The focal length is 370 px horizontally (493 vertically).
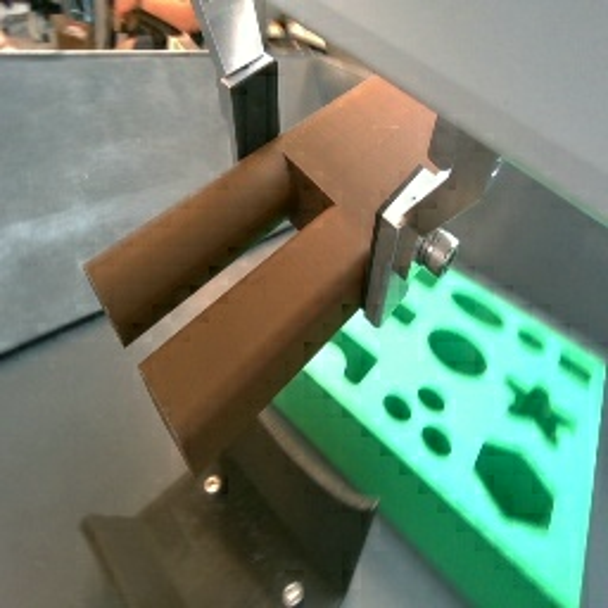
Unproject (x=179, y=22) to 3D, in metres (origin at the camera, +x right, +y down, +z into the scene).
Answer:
(-0.447, -0.801, 1.394)

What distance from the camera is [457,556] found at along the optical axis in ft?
0.779

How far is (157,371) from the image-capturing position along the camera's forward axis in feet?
0.333

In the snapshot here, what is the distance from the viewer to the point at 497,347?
34.3cm

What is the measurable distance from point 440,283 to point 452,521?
21.6cm

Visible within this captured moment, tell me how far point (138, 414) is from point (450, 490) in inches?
9.24

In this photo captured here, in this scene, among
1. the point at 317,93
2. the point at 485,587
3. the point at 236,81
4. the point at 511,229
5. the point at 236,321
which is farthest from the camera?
the point at 317,93

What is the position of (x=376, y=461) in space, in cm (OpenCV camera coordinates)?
(5.6, 8.4, 26.2)

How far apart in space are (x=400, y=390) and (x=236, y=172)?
0.656 feet

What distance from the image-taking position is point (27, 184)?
0.337 metres

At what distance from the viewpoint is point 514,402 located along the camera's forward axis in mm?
304

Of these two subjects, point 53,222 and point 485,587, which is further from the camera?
point 53,222

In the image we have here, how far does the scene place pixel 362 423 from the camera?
10.28 inches

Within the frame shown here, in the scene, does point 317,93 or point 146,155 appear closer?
point 146,155

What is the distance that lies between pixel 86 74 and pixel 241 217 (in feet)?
1.195

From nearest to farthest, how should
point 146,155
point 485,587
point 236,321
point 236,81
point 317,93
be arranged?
point 236,321 → point 236,81 → point 485,587 → point 146,155 → point 317,93

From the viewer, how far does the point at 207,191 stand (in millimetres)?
134

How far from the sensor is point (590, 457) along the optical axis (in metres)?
0.272

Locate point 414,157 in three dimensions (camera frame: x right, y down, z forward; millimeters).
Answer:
(46, -43, 145)

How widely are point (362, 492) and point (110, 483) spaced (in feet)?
0.598

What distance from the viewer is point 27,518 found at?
0.768 ft

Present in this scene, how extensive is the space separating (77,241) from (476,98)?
0.377 metres

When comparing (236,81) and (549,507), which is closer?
(236,81)
